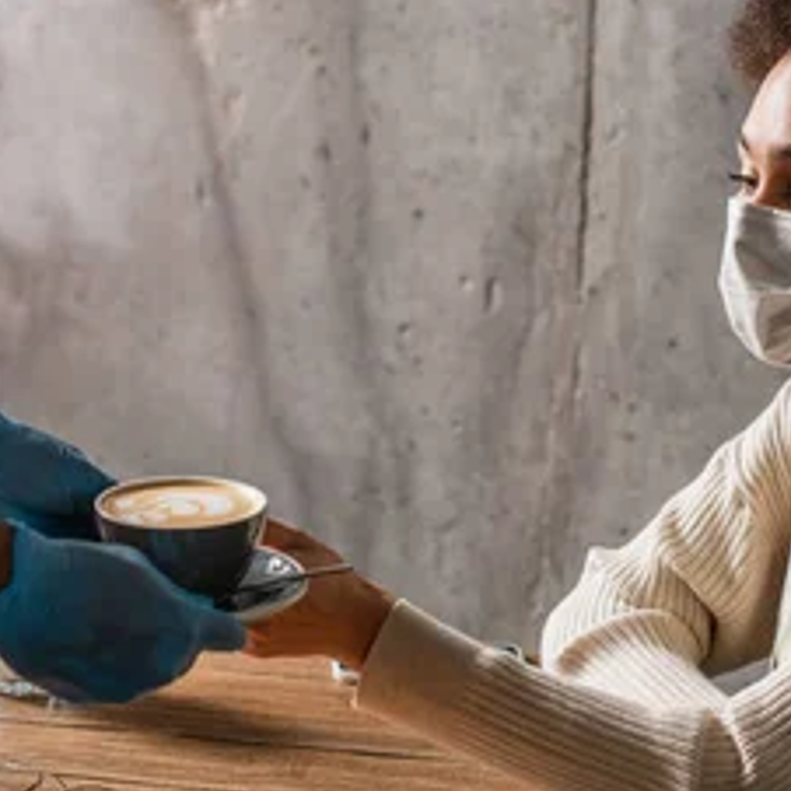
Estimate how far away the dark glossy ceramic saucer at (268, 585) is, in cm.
175.3
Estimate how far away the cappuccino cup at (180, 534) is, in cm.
171.3
